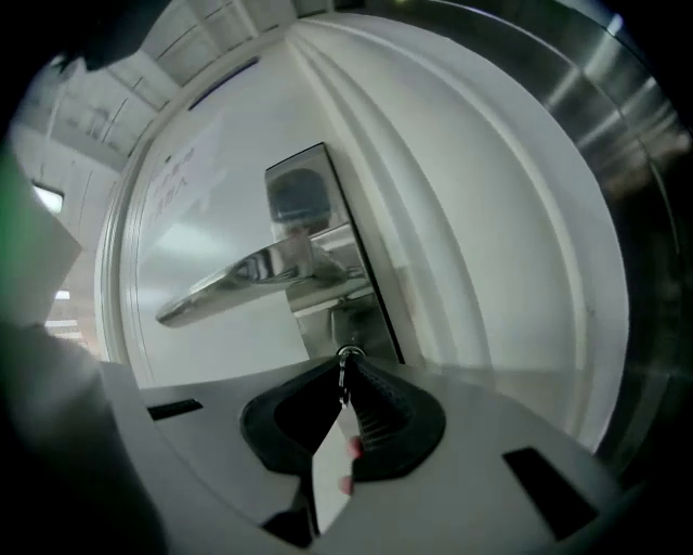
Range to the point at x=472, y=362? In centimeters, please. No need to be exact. ~8 cm
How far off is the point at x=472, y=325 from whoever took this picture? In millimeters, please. ~79 mm
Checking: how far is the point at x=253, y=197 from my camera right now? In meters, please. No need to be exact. ~0.15 m
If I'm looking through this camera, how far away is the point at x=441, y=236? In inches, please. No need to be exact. ~3 in
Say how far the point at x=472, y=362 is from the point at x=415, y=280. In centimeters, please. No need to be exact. ~6 cm
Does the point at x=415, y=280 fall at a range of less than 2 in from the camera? no
